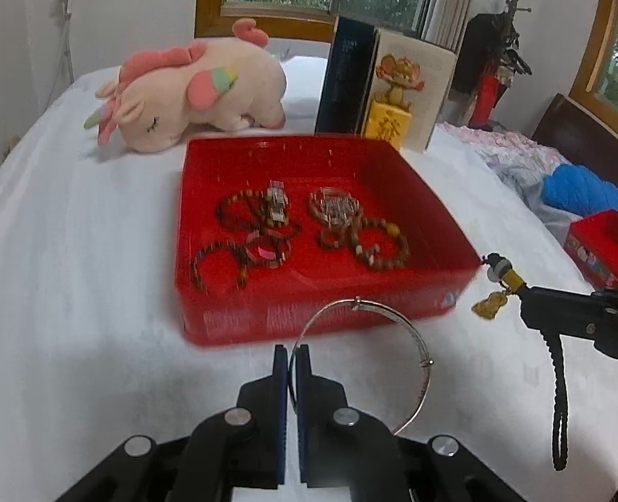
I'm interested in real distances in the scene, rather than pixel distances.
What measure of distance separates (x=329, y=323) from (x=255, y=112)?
0.380m

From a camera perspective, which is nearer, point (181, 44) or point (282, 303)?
point (282, 303)

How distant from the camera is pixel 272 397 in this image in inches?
3.40

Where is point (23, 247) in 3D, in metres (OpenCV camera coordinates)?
(-0.337, -0.014, 0.266)

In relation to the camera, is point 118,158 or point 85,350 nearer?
point 85,350

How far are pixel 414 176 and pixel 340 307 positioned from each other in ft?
0.637

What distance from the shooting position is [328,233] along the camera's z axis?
341 mm

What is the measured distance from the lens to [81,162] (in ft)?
1.292

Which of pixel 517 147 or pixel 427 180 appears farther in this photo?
pixel 517 147

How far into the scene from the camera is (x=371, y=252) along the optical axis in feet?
1.067

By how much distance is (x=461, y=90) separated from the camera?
6.684 feet

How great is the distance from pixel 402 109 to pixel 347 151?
6.45 inches

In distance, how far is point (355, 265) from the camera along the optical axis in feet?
1.045

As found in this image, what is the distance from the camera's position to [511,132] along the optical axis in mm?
2103

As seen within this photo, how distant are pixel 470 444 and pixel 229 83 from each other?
49.1 centimetres

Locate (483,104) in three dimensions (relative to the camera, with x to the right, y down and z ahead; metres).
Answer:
(1.331, -1.138, 1.991)

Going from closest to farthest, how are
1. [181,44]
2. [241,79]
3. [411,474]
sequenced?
[411,474] < [241,79] < [181,44]

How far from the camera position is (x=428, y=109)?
0.497 metres

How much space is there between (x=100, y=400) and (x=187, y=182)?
8.35 inches

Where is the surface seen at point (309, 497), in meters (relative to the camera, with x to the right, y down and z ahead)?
(0.003, 0.159, 0.163)

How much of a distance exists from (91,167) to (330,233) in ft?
1.195

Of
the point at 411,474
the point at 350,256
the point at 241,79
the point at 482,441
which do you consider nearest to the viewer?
the point at 411,474

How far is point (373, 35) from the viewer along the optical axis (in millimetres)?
375
